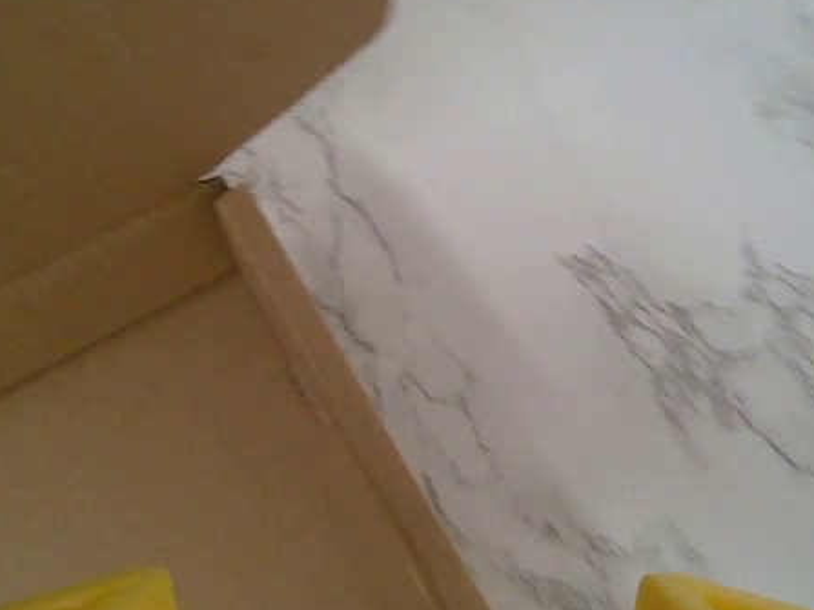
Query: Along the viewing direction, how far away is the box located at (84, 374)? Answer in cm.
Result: About 19.5 centimetres.
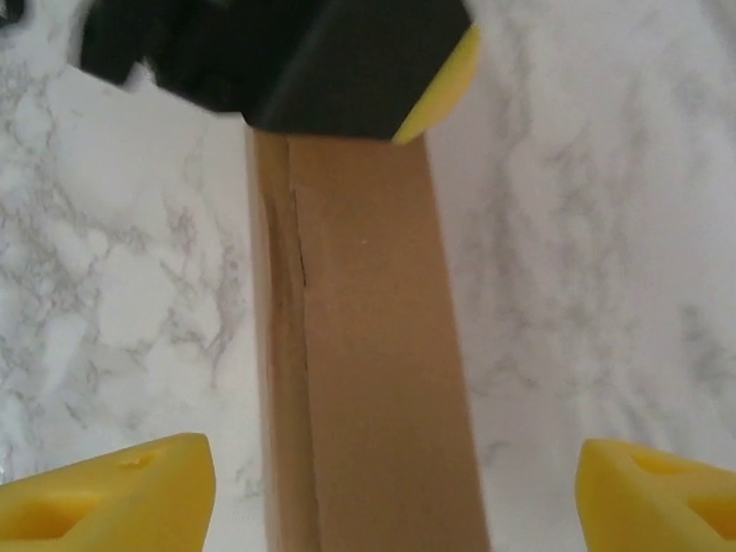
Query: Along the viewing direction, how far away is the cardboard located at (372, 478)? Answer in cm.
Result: About 16.0 centimetres.
